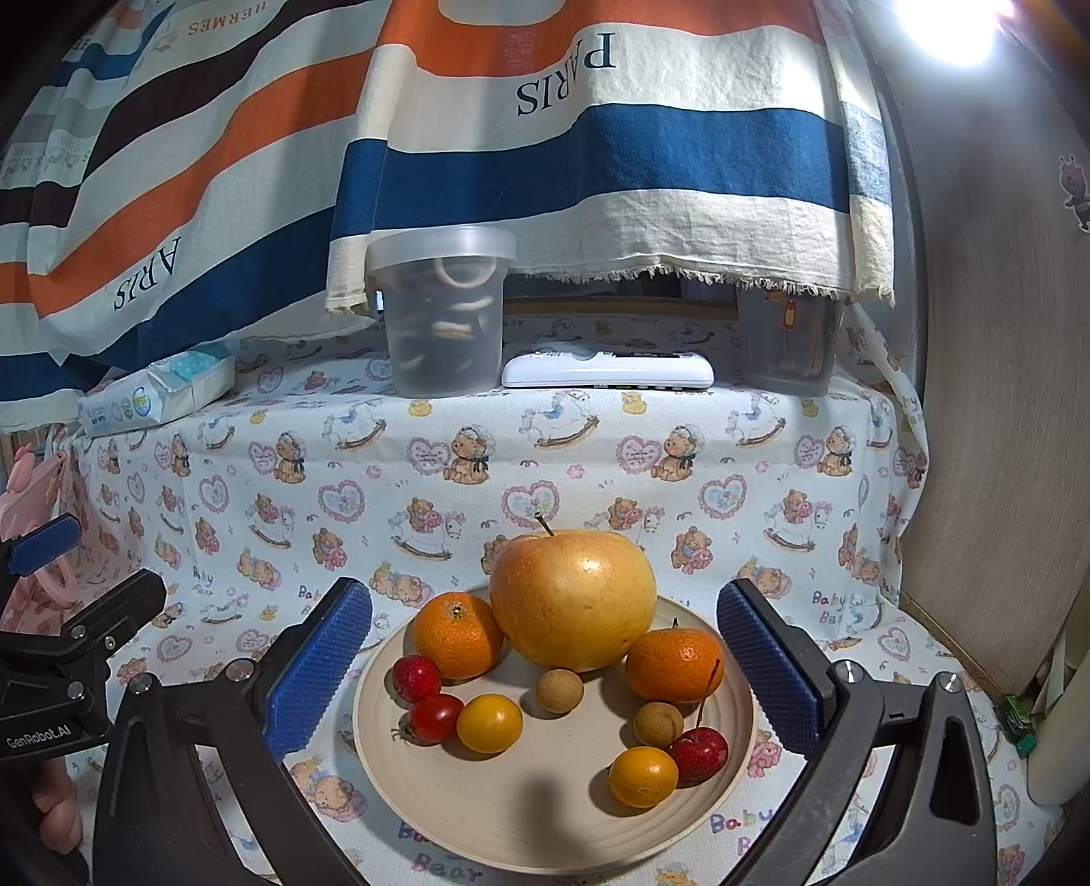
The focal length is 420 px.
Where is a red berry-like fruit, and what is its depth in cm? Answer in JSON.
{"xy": [415, 677], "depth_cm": 18.1}
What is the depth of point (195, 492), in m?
0.262
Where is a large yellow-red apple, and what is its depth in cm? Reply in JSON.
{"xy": [571, 599], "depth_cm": 18.4}
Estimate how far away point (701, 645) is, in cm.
17.6
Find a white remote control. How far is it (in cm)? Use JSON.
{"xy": [605, 371], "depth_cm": 26.0}
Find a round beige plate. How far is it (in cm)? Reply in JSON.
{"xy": [533, 818], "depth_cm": 12.7}
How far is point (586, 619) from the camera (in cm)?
18.4
